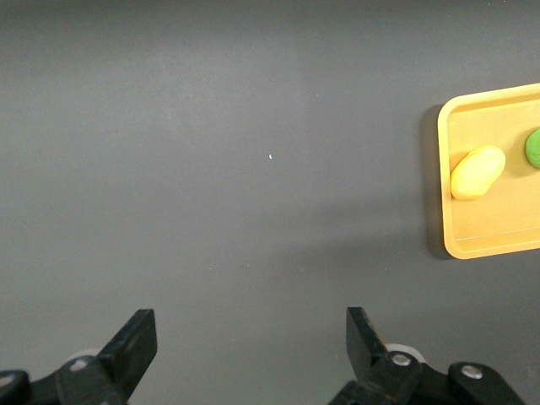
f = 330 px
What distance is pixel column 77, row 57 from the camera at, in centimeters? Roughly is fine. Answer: 50
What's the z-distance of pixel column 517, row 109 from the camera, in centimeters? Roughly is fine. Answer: 52
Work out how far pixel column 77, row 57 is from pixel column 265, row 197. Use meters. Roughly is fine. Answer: 0.37
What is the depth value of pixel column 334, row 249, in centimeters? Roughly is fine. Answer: 56
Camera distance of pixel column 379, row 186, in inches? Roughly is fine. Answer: 21
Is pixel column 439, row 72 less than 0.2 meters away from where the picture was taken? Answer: No
